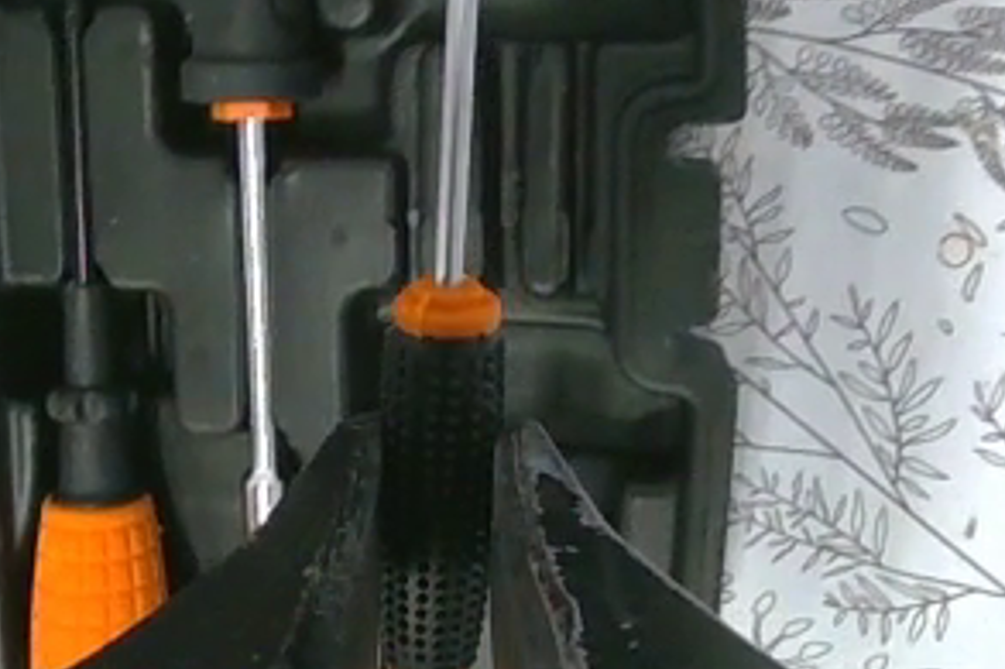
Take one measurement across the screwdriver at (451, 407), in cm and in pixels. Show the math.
True size ~ 1.3 cm
Edge pixels: (380, 405), (500, 410)
Size in pixels = sqrt((500 - 380)**2 + (410 - 405)**2) = 120 px
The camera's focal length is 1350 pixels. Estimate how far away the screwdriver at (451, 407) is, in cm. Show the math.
Depth = focal length * true size / size in pixels = 1350 * 1.3 / 120 = 14.6 cm
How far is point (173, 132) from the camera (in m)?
0.247
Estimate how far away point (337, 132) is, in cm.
23.9
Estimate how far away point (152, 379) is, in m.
0.261
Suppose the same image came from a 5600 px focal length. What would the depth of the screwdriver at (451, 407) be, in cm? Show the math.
Depth = focal length * true size / size in pixels = 5600 * 1.3 / 120 = 60.7 cm
